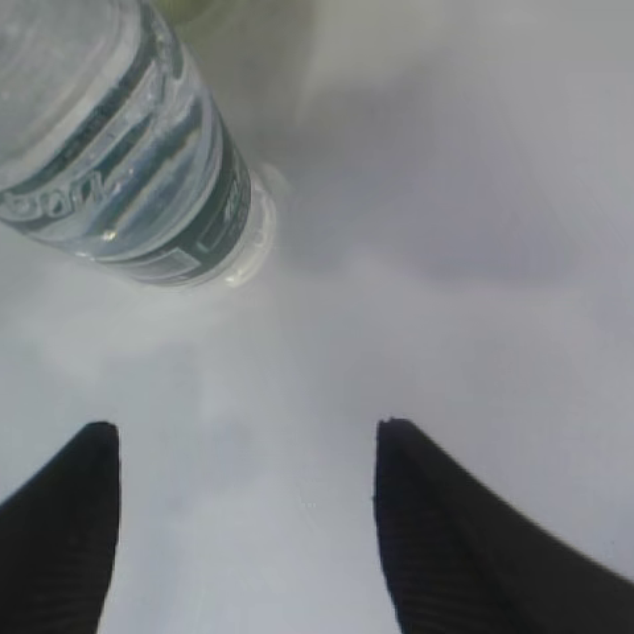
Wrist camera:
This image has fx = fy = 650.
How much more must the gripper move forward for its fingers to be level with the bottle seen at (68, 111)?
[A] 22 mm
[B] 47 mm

A

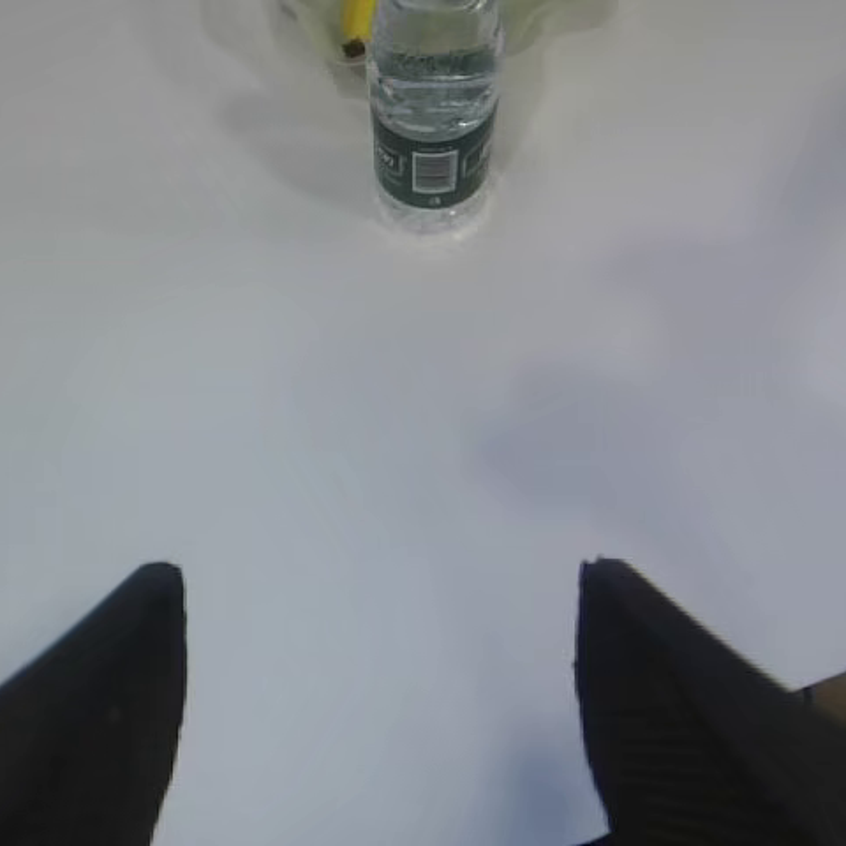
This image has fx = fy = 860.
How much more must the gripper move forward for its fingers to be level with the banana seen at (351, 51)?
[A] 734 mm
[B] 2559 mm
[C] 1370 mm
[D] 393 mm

D

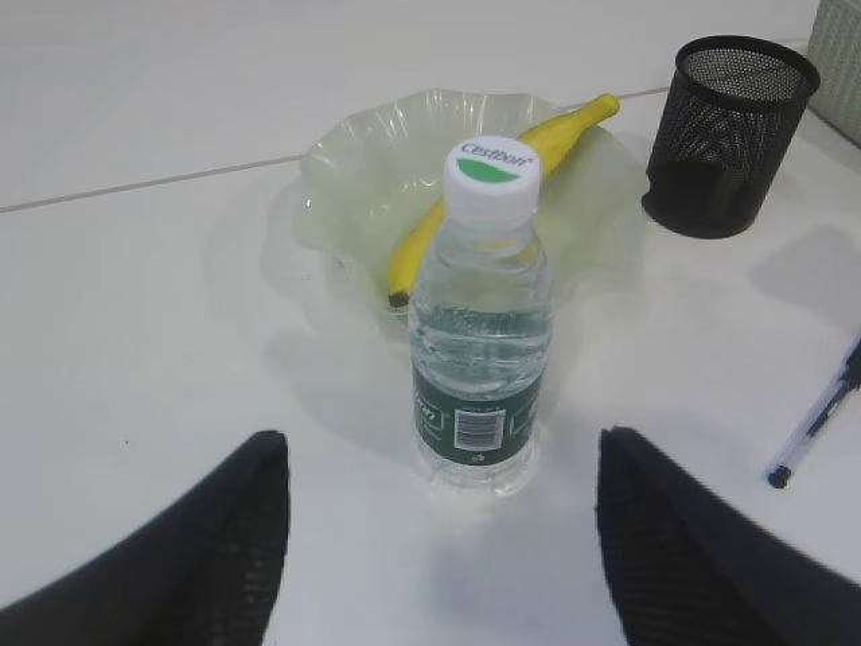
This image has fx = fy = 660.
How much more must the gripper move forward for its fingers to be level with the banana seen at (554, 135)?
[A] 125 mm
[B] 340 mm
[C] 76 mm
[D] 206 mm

B

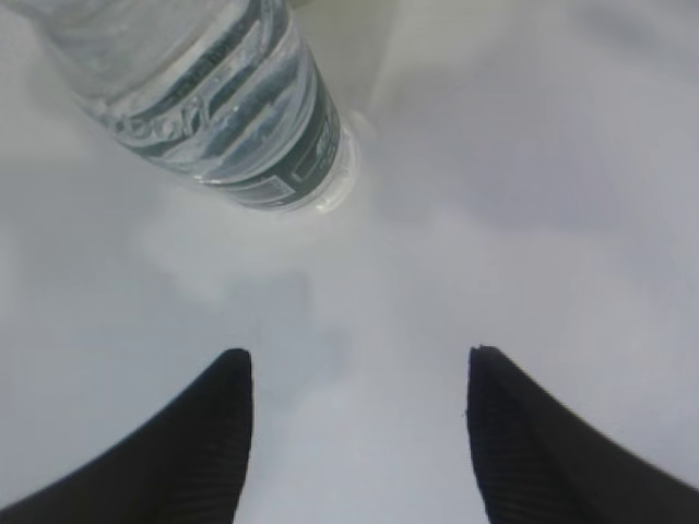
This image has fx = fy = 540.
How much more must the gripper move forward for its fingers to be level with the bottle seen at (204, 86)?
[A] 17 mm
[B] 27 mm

B

